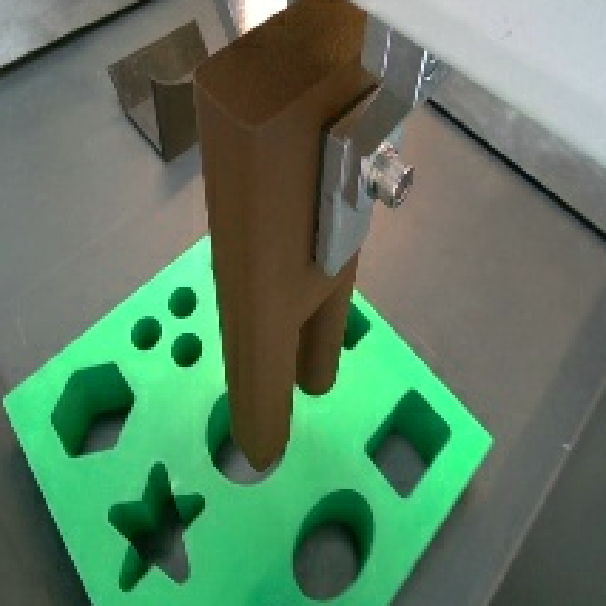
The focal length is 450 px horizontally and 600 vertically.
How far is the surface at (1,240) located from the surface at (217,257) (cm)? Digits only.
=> 36.8
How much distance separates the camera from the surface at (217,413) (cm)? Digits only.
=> 30.0
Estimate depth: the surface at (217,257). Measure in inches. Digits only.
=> 5.5
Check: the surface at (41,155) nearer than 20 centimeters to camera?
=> no
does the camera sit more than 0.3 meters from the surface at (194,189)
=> yes
